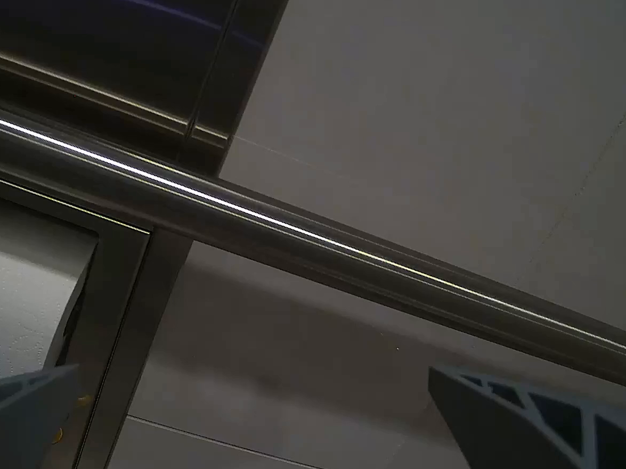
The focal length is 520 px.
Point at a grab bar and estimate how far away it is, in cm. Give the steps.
Pixel: (219, 214)
Edge pixels: (184, 235), (205, 177)
Size in pixels = √((205 − 184)² + (235 − 177)²) = 62 px
True size ≈ 3.4 cm
Distance = focal length × true size / size in pixels = 520 × 3.4 / 62 = 28.5 cm
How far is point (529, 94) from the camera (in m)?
0.321
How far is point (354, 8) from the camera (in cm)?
29.9
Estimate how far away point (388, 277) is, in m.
0.308
